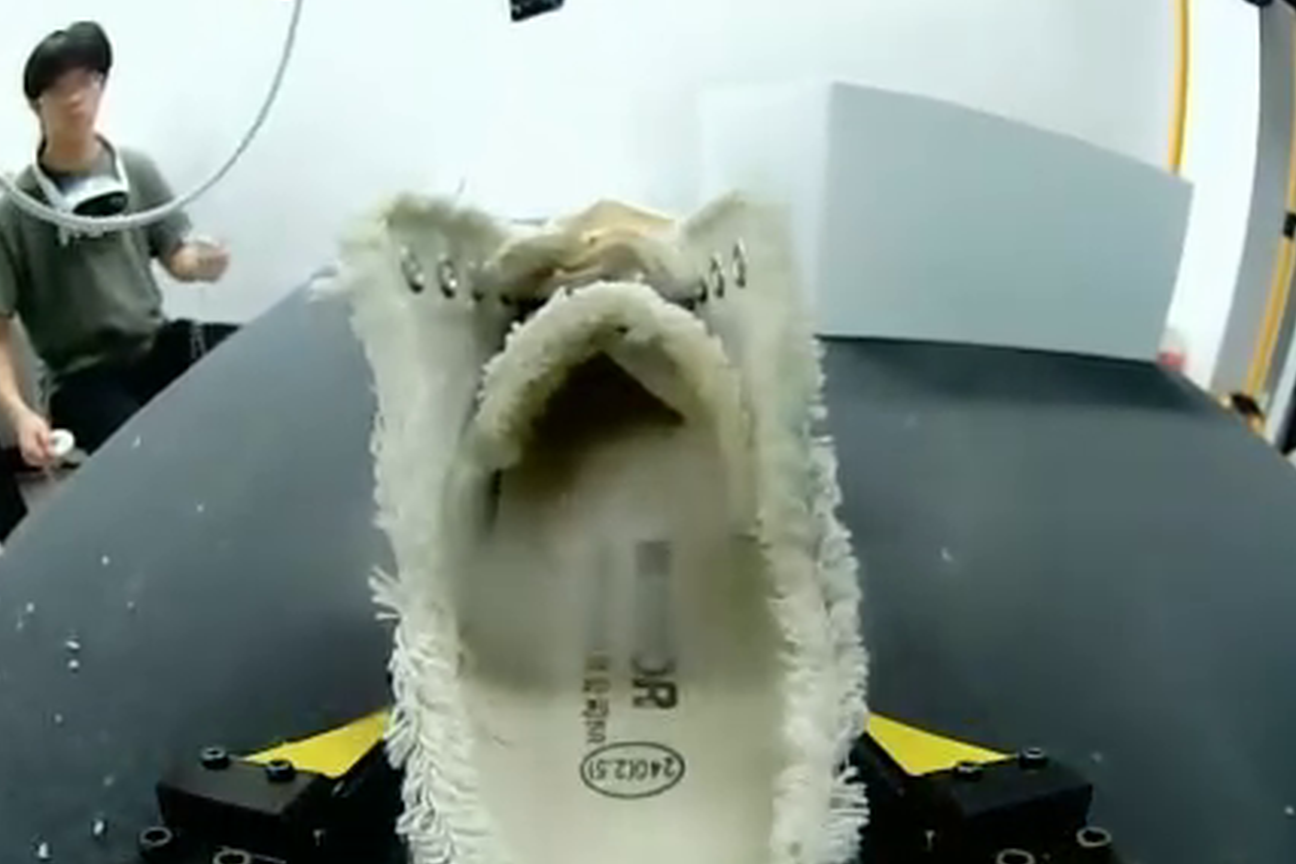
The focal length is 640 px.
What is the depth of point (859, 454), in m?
0.229
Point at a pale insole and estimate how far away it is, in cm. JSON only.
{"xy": [619, 655], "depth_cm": 11.8}
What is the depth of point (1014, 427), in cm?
25.2
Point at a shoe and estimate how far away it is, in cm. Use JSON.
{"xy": [613, 540], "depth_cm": 13.5}
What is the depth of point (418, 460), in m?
0.103
